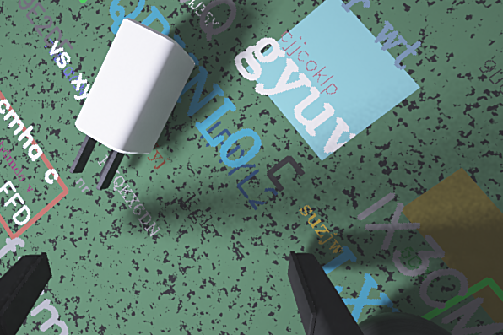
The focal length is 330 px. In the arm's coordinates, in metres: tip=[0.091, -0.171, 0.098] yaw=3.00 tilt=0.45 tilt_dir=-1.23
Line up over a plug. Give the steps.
Plug: at (132, 96)
Spot straight below the gripper: (181, 251)
Error right in the image ≈ -0.009 m
Error up in the image ≈ 0.060 m
Image right, in the arm's axes = (cos(yaw), sin(yaw)) = (cos(3.00), sin(3.00)) = (-0.990, 0.141)
Image up, in the arm's axes = (-sin(yaw), cos(yaw)) = (-0.141, -0.990)
Move = error right × image right + error up × image up = -0.009 × (-0.990, 0.141) + 0.060 × (-0.141, -0.990) = (0.000, -0.061) m
Target = tip + move = (0.091, -0.171) + (0.000, -0.061) = (0.091, -0.232) m
Length of the move = √(0.000² + (-0.061)²) = 0.061 m
Lined up to begin with (within 0.02 m)? 0.061 ≥ 0.02, so no
